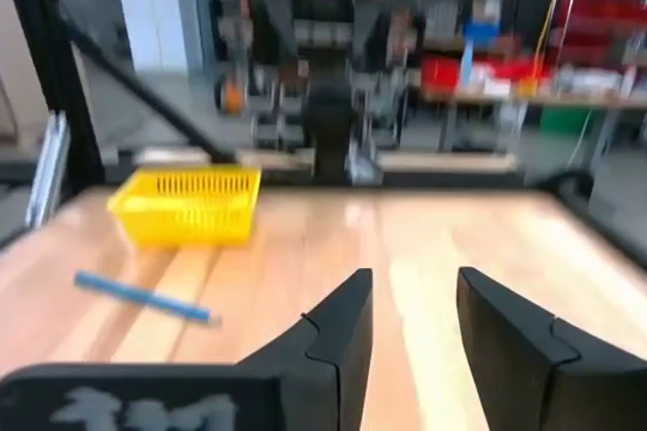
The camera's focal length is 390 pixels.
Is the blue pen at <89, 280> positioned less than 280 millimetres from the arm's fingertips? No.
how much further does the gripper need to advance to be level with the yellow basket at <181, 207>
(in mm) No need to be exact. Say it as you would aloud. Three hundred five millimetres.
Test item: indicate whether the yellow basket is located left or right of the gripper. Left.
